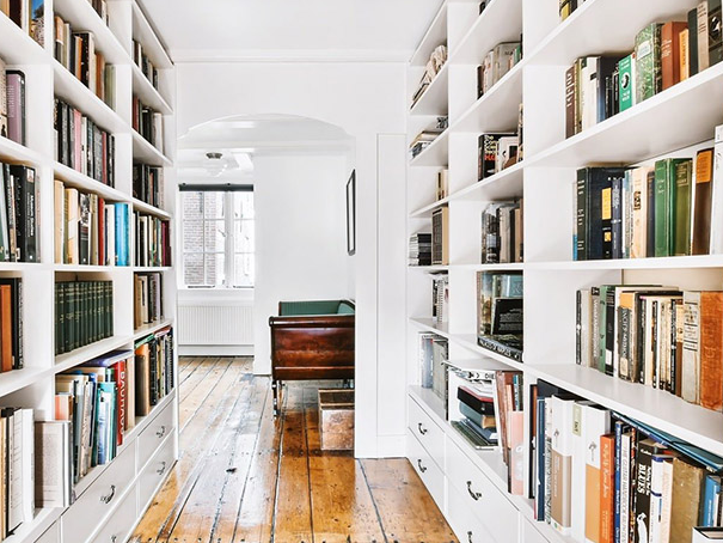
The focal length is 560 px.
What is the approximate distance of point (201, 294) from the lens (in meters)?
7.21

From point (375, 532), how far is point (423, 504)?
1.36 ft

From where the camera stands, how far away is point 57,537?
5.07ft

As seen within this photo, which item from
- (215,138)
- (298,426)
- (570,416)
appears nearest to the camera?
(570,416)

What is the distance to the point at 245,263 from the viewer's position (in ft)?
24.9

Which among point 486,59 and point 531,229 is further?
point 486,59

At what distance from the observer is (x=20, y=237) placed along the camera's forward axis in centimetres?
144

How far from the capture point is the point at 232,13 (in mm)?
2858

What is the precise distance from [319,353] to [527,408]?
9.53ft

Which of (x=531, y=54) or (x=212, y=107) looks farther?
(x=212, y=107)

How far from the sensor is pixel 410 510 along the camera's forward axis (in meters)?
2.75

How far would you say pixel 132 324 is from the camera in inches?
94.5

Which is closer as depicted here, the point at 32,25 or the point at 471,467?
the point at 32,25

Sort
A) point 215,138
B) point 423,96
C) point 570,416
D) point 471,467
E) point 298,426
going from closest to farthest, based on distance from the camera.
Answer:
point 570,416, point 471,467, point 423,96, point 298,426, point 215,138

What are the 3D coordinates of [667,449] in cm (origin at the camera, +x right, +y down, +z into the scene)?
(64, 38, 128)

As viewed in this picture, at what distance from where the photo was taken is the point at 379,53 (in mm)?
3405

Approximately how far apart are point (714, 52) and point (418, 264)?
7.23ft

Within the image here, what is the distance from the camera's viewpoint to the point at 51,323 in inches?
62.0

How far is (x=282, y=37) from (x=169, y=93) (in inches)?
30.1

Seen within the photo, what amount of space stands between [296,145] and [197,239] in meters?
2.51

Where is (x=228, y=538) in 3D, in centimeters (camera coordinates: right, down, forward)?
(-57, 114, 235)

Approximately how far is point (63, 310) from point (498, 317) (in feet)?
5.39

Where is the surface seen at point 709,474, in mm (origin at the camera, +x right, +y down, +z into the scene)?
(645, 381, 1148)
